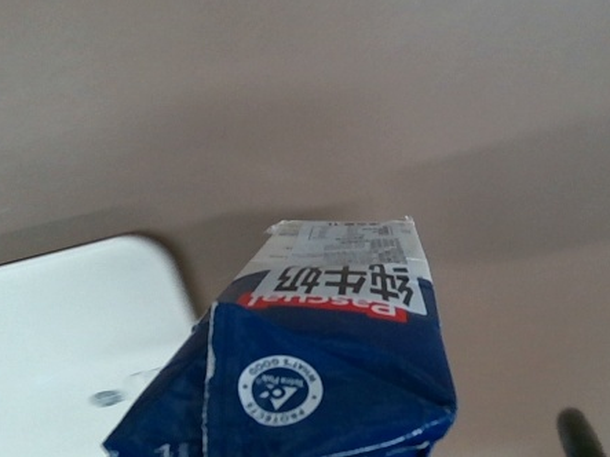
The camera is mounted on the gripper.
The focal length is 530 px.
Operator: what is distance between the point at (525, 357) and the milk located at (310, 383)
Robot: approx. 380mm
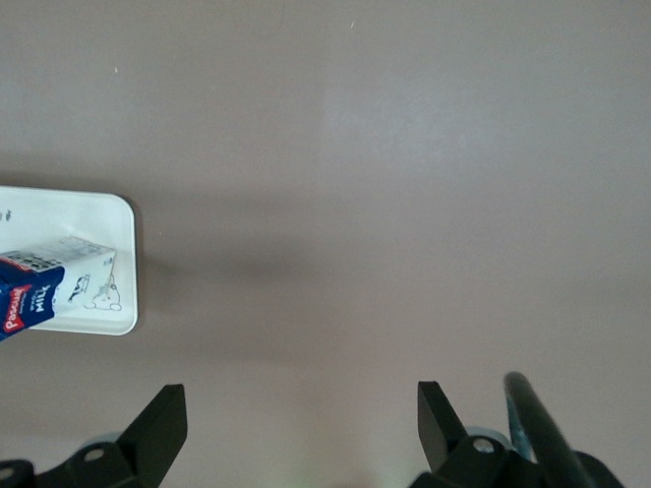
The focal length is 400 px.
Operator: what is distance between the tray located at (82, 217) and the point at (145, 365)
Robot: approx. 254mm
